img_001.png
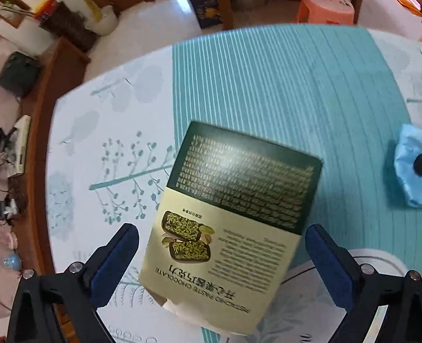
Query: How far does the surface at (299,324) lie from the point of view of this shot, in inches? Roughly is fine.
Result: 5 inches
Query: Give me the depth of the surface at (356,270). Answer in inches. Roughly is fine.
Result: 2 inches
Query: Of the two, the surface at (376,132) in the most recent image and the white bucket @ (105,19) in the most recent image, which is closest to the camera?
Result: the surface at (376,132) in the most recent image
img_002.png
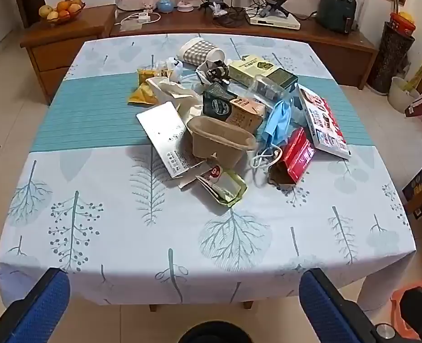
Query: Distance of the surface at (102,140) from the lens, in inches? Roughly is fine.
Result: 18 inches
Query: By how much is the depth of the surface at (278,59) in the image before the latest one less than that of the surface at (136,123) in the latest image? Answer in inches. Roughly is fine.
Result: 13 inches
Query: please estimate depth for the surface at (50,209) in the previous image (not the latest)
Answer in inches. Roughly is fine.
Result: 8 inches
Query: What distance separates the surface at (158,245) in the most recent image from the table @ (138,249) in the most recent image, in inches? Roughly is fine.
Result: 1 inch
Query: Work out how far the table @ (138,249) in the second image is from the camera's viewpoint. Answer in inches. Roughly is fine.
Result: 13 inches
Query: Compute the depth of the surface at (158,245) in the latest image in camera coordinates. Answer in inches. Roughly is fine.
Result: 14 inches
